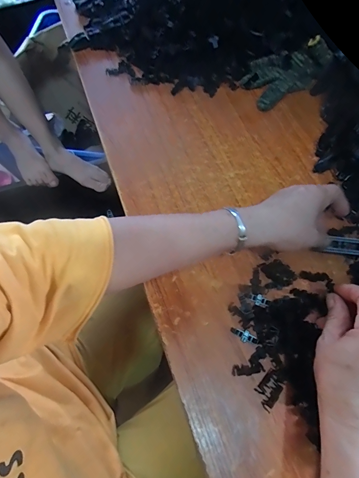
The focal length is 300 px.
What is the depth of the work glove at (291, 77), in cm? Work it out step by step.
Edges: (241, 87), (326, 43)
Actual span ≈ 16.3 cm
Span in the image = √((326 - 241)² + (87 - 43)²) = 96 px
Distance from the camera = focal length × actual span / span in the image = 300 × 16.3 / 96 = 50.9 cm
